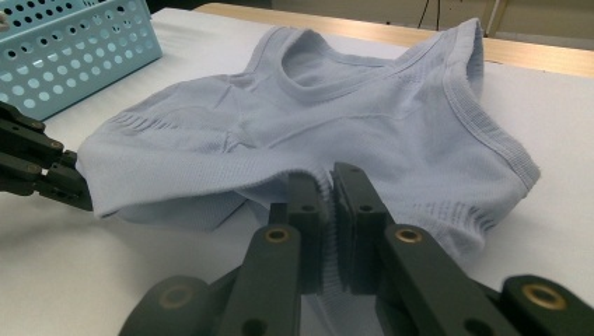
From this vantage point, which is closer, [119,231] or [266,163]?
[266,163]

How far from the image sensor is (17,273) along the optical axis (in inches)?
7.98

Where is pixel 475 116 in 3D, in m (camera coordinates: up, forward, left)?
(0.030, 0.182, -0.107)

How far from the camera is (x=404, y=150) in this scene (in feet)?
0.67

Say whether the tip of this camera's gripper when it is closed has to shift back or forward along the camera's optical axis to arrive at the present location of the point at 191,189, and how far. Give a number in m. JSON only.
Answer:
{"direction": "forward", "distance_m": 0.035}

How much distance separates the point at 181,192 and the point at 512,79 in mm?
304

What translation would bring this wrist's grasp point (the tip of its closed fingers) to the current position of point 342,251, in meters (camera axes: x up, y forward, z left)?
(-0.018, -0.025, -0.004)

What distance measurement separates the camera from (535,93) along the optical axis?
26.4 cm

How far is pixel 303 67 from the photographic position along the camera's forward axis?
0.33 m

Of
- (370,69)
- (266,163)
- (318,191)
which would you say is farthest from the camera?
(370,69)

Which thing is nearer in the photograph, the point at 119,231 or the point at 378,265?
the point at 378,265

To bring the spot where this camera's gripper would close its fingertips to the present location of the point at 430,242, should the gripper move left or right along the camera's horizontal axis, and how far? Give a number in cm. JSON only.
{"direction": "right", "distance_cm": 2.1}

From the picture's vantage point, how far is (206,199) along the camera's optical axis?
20.6cm

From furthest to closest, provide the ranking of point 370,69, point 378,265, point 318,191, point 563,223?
point 370,69 > point 563,223 > point 318,191 > point 378,265

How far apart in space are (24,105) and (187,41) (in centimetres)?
21.3

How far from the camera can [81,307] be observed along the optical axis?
0.18 metres

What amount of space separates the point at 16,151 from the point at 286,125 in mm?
188

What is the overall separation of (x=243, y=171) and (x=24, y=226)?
0.21m

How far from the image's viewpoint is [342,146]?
0.21 metres

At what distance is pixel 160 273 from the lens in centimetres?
19.0

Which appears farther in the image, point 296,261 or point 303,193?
point 303,193

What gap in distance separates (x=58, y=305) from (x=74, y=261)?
29mm

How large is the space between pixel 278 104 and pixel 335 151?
9.9cm

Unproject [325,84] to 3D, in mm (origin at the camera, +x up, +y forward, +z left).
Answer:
(76, 280, -27)

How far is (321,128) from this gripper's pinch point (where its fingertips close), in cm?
11.7

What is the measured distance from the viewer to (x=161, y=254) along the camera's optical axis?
200mm

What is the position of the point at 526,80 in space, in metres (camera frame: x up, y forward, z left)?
(0.080, 0.278, -0.211)
